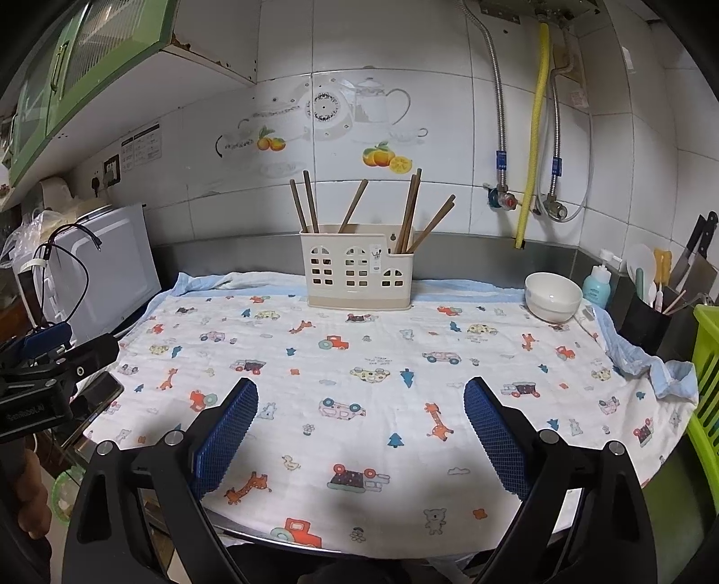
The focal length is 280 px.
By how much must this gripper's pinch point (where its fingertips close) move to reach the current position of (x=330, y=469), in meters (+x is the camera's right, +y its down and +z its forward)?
(-0.029, 0.125, 0.108)

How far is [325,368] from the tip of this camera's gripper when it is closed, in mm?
251

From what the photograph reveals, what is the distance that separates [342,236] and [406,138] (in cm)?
25.7

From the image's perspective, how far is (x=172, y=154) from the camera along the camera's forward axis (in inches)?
19.48

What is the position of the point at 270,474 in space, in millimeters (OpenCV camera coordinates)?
(-88, 167, 228)

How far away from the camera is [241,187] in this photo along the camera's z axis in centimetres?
54.2

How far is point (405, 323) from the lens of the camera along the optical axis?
0.461 m

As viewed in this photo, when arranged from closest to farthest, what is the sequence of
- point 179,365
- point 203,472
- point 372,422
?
point 203,472, point 372,422, point 179,365

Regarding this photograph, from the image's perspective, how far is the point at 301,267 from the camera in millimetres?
595

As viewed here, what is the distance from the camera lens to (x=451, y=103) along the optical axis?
0.429m

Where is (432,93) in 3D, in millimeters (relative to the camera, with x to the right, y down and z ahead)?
(150, -428, 422)

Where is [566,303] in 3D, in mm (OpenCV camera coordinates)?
(422, -6, 447)

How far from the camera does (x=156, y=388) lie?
0.314 meters

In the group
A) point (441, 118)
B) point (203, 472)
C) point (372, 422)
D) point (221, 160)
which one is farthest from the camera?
point (221, 160)

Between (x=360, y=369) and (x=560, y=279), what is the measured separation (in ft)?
1.510

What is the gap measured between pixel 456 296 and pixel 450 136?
0.336 metres

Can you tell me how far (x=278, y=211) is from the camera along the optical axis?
56.9 cm

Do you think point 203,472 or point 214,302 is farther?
point 214,302

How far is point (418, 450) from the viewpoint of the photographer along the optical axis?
25.3cm

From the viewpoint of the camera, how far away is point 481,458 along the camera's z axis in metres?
0.234

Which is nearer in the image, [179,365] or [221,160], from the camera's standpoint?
[179,365]

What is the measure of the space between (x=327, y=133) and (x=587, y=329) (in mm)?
651

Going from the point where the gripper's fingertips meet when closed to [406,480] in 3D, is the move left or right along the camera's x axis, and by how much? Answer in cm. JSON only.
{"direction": "right", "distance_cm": 4.5}

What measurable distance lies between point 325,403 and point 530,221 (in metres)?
0.579

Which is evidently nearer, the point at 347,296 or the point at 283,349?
the point at 283,349

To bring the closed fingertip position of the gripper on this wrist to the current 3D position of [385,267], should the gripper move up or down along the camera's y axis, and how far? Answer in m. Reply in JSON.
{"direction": "up", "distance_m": 0.100}

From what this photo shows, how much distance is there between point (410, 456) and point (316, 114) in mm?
599
